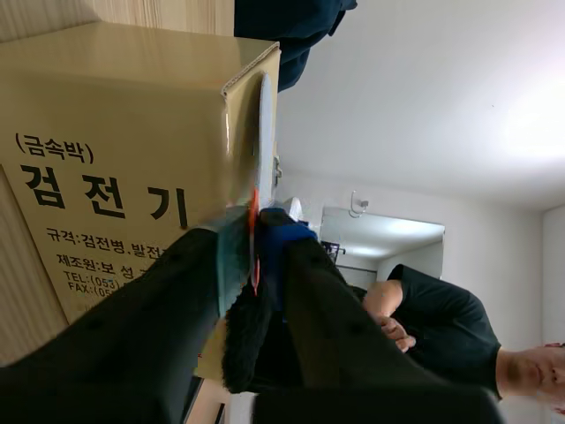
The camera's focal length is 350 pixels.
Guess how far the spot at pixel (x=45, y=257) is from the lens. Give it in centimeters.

17.3 centimeters

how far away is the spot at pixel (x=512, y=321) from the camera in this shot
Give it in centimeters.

223.0 centimeters

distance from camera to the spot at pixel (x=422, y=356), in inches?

33.6 inches

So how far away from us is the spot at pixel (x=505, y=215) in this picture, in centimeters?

238.1 centimeters

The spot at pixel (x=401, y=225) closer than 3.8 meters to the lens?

Yep

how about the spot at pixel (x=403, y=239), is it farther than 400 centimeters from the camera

Nope

